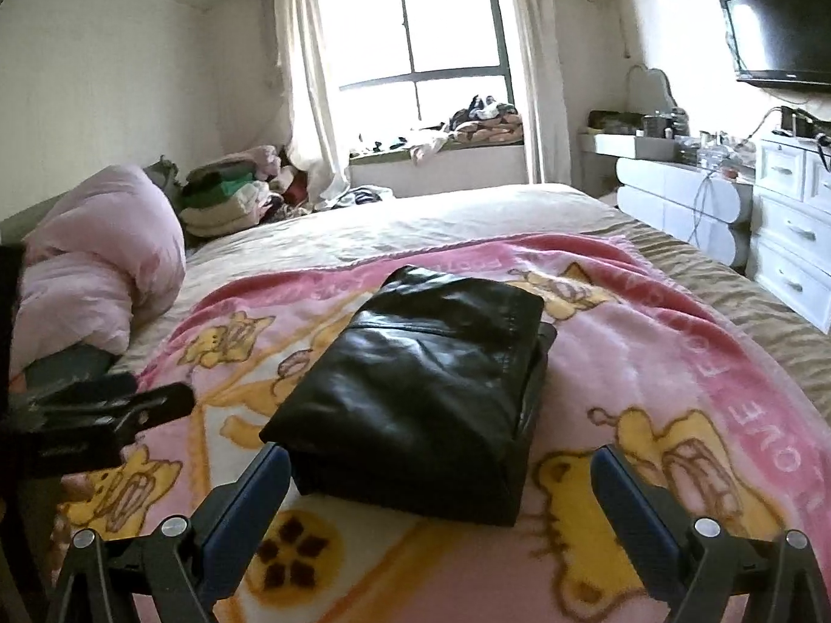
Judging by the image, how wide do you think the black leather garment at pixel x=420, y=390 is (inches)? 7.8 in
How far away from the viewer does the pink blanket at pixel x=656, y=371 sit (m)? 0.361 m
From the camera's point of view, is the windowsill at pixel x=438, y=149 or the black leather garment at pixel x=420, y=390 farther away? the windowsill
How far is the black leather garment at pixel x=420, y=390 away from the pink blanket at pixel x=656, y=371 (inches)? 10.6 in
